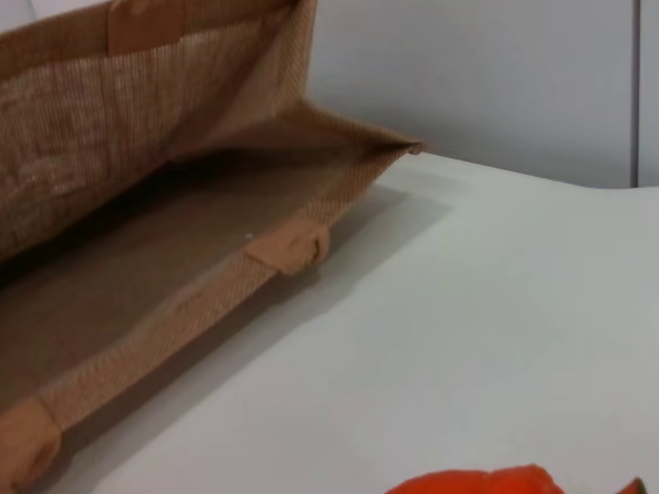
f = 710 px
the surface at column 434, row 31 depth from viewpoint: 483 millimetres.
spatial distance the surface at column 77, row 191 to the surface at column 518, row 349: 306 millimetres.
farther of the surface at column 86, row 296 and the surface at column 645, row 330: The surface at column 86, row 296.
